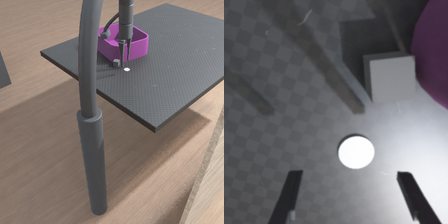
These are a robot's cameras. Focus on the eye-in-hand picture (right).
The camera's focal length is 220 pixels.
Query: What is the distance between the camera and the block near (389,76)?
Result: The camera sees the block near (389,76) at a depth of 12.2 cm.
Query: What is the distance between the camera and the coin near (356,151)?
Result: The camera sees the coin near (356,151) at a depth of 16.5 cm.
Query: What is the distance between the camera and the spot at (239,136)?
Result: The camera sees the spot at (239,136) at a depth of 16.0 cm.
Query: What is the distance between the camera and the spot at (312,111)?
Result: The camera sees the spot at (312,111) at a depth of 15.5 cm.
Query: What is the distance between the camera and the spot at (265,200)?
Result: The camera sees the spot at (265,200) at a depth of 18.0 cm.
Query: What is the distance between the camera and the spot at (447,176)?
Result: The camera sees the spot at (447,176) at a depth of 17.8 cm.
